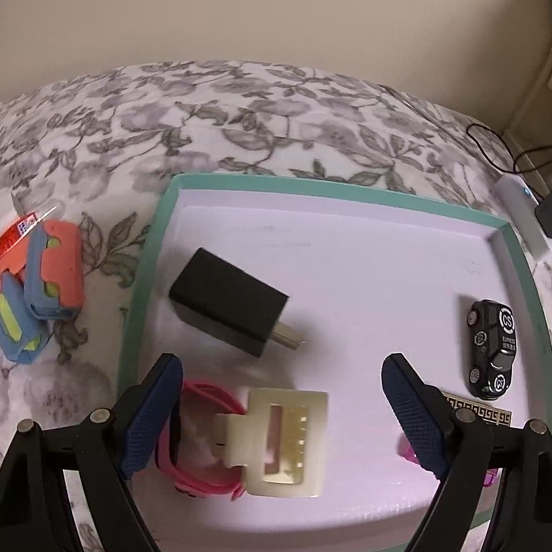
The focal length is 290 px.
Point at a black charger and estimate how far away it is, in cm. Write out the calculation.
Position in the image: (230, 305)
Endpoints: (178, 276), (300, 344)
Apparent span = sqrt((300 - 178)^2 + (344 - 276)^2) = 140 px
True span: about 6.6 cm
Depth = focal length * true span / apparent span = 290 * 6.6 / 140 = 13.7 cm
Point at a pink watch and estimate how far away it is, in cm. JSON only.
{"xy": [197, 467], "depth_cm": 12.0}
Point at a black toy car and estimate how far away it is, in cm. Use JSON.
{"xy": [491, 347], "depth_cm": 14.6}
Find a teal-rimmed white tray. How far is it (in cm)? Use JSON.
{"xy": [514, 257], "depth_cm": 19.2}
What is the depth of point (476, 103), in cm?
37.4
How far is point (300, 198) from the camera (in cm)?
19.3
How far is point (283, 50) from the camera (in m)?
0.341
